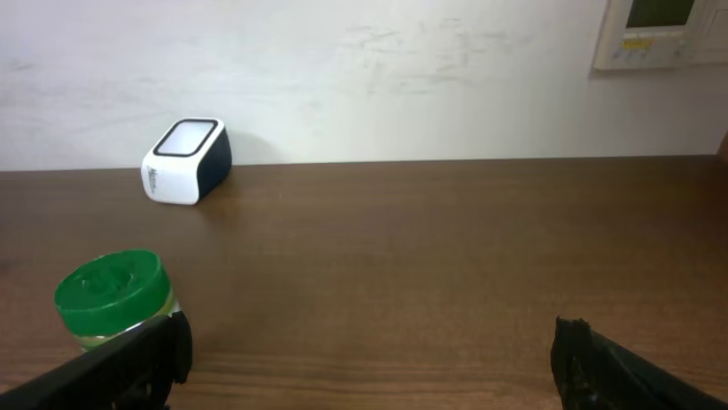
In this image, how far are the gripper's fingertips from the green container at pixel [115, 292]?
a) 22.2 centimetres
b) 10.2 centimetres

a

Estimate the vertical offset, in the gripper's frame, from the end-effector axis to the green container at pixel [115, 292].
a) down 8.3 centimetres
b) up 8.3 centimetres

a

